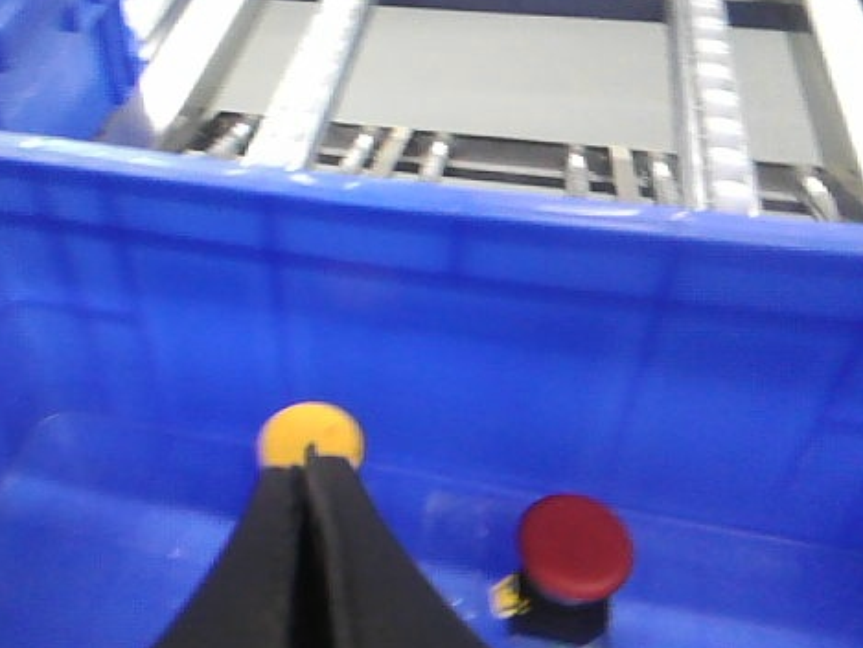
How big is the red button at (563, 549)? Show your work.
Actual span ~ 3.5 cm
Opposite edges: (519, 549), (632, 549)
Apparent span = 632 - 519 = 113 px
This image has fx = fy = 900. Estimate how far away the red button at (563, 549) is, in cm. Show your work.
Distance from the camera = focal length * actual span / apparent span = 900 * 3.5 / 113 = 27.9 cm
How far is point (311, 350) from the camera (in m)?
0.36
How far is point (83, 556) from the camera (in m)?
0.38
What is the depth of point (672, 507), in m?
0.37
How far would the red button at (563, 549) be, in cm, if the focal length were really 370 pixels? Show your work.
Distance from the camera = focal length * actual span / apparent span = 370 * 3.5 / 113 = 11.5 cm
